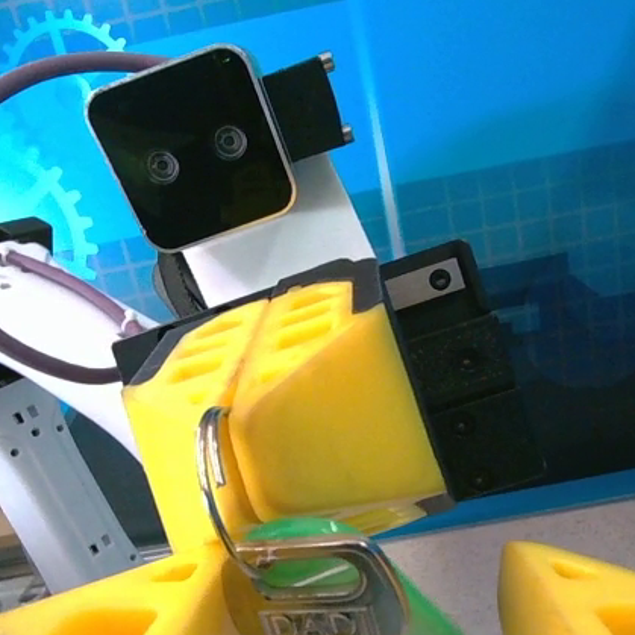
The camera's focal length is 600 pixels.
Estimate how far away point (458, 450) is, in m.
0.154
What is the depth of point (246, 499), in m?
0.079
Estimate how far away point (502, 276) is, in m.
0.696
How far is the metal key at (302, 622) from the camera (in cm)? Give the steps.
True span ~ 2.4 cm
Edges: (234, 622), (406, 622)
Span in the image = 406 - 234 = 172 px
Distance from the camera = focal length * true span / span in the image = 600 * 2.4 / 172 = 8.4 cm
